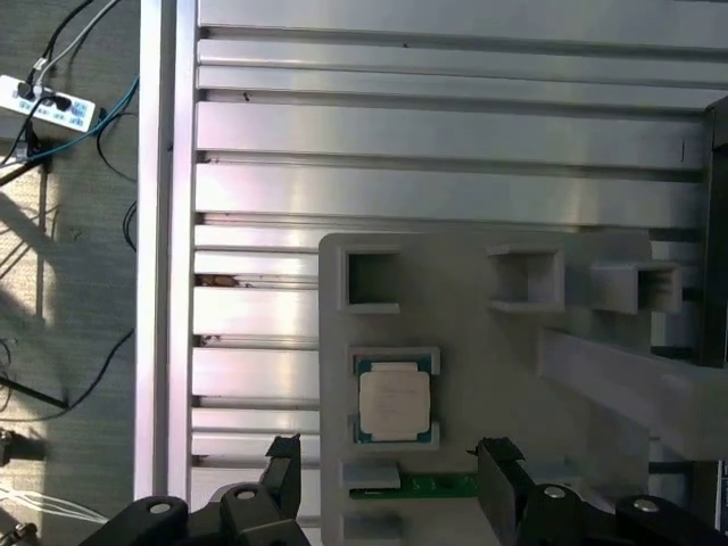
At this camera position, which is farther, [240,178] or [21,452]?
[21,452]

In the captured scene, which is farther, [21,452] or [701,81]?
[21,452]

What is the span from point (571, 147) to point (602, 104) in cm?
3.5

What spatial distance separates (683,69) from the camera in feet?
0.97

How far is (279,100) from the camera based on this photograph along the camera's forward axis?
0.29 m

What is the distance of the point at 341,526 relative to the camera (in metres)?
0.28

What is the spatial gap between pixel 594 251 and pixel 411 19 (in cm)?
19.2

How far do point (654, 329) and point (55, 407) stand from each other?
1291 millimetres

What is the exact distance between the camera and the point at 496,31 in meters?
0.29

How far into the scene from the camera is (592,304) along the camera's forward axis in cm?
29.1

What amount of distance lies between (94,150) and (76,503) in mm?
884

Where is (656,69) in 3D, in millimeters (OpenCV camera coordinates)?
(195, -138, 295)

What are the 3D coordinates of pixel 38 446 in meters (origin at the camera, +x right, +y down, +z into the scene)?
(-0.815, 0.420, 1.113)

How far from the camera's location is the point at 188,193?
289 millimetres

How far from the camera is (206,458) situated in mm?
297

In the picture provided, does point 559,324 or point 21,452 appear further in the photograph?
point 21,452

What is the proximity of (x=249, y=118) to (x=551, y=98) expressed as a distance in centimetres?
19.7

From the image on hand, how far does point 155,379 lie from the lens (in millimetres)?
290

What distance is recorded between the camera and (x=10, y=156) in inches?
40.61

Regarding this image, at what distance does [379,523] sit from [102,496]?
1.14 meters

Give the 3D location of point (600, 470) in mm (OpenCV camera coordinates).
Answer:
(157, 128, 296)
